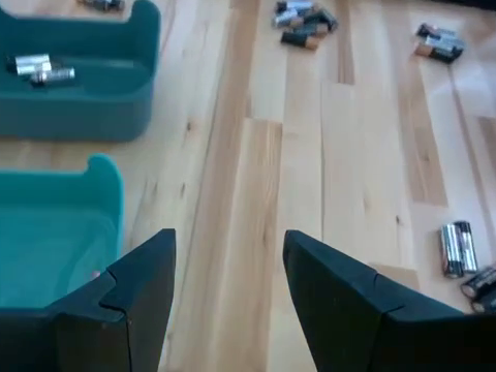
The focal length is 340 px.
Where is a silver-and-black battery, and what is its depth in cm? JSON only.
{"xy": [451, 241], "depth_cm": 30.8}
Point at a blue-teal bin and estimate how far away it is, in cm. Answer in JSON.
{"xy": [97, 109], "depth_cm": 28.5}
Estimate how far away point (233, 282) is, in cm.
28.9
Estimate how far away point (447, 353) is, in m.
0.045
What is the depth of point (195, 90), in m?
0.390
